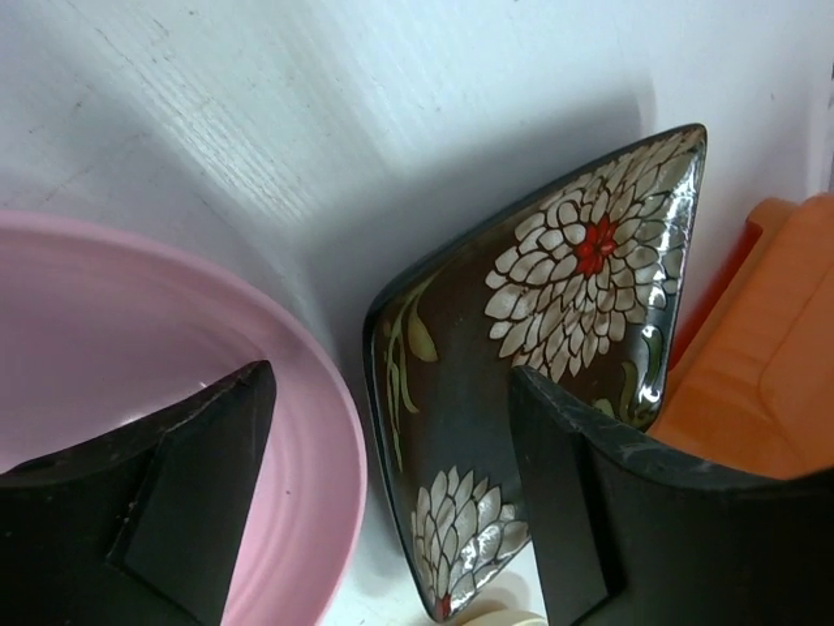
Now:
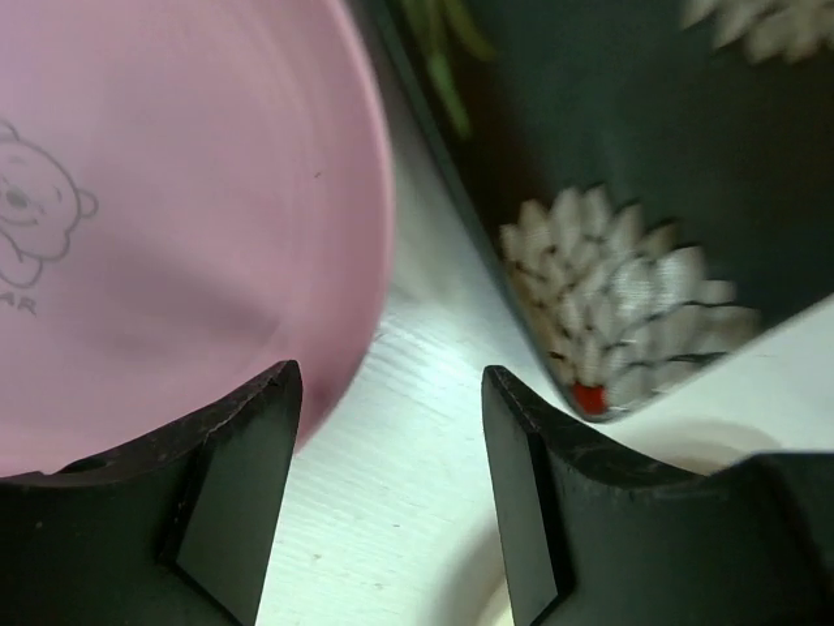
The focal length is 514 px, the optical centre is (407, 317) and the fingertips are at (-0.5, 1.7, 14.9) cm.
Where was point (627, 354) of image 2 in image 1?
[460, 566]
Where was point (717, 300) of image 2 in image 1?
[506, 518]
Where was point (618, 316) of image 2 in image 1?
[457, 541]
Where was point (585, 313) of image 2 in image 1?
[441, 546]
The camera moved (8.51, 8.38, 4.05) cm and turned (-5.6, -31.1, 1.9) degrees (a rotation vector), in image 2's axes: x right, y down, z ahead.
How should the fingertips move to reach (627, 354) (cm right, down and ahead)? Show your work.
In image 1: (460, 566)
Lens distortion: small
With the camera's turn undone = (460, 566) rotated by (5.6, 31.1, -1.9) degrees = (793, 550)
Shift in y = 550 - 354 = 196 px
Pixels from centre = 550 - 317 = 233 px
Depth = (focal length * move down - pixels from centre * move ahead) / shift = (514 * 8.38 - 233 * 4.05) / 196 = (4307.32 - 943.65) / 196 = 3363.67 / 196 = 17.2 cm
Right of the camera = (x - centre x) * depth / focal length = (627 - 407) * 17.2 / 514 = 7.4 cm
Down from the camera = (y - centre y) * depth / focal length = (354 - 317) * 17.2 / 514 = 1.2 cm
From the fingertips = (right, down, depth) - fingertips = (7.4, 1.2, 17.2) - (-0.5, 1.7, 14.9) = (7.9, -0.5, 2.3) cm
Between the fingers? no
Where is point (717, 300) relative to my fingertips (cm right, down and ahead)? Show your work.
In image 1: (506, 518)
Lens distortion: small
With the camera's turn undone = (506, 518) rotated by (5.6, 31.1, -1.9) degrees = (866, 504)
Shift in y = 504 - 300 = 204 px
Pixels from centre = 504 - 317 = 187 px
Depth = (focal length * move down - pixels from centre * move ahead) / shift = (514 * 8.38 - 187 * 4.05) / 204 = (4307.32 - 757.35) / 204 = 3549.97 / 204 = 17.4 cm
Right of the camera = (x - centre x) * depth / focal length = (717 - 407) * 17.4 / 514 = 10.5 cm
Down from the camera = (y - centre y) * depth / focal length = (300 - 317) * 17.4 / 514 = -0.6 cm
From the fingertips = (right, down, depth) - fingertips = (10.5, -0.6, 17.4) - (-0.5, 1.7, 14.9) = (11.0, -2.3, 2.5) cm
Between the fingers? no
